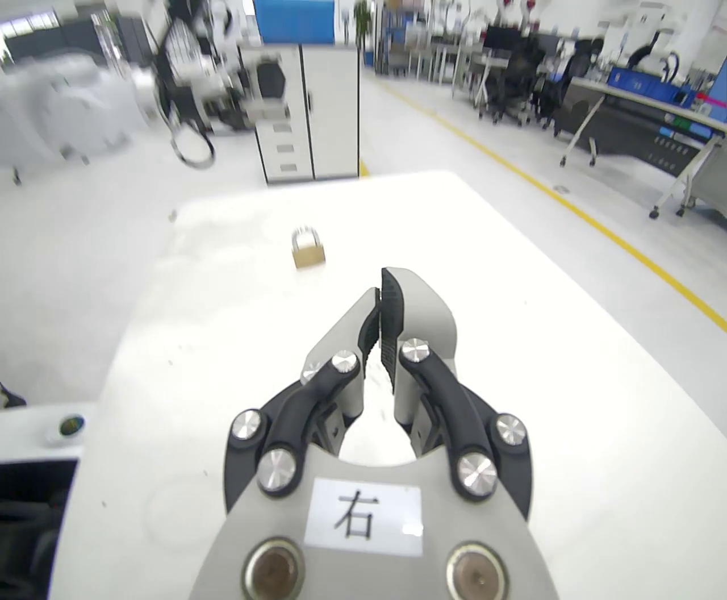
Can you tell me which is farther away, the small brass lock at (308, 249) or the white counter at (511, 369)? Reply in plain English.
The small brass lock, by depth.
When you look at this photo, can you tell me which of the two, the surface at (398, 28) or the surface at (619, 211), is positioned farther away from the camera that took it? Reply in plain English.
The surface at (398, 28) is more distant.
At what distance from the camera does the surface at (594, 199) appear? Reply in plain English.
Maybe 221 cm.
